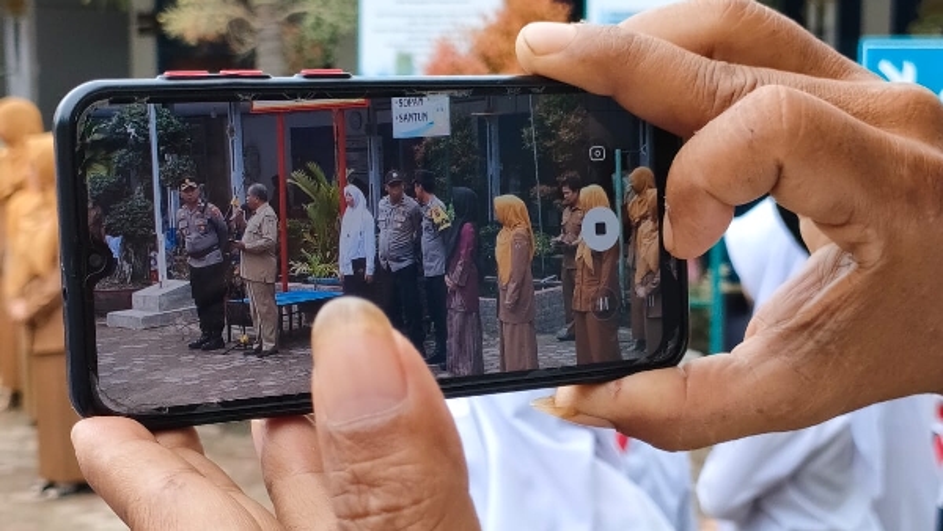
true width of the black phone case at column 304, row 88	87 mm
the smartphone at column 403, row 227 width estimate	89 mm
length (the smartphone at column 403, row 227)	156 mm
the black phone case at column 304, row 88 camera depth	414 mm
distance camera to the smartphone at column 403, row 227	426 mm
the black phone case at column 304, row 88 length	161 mm
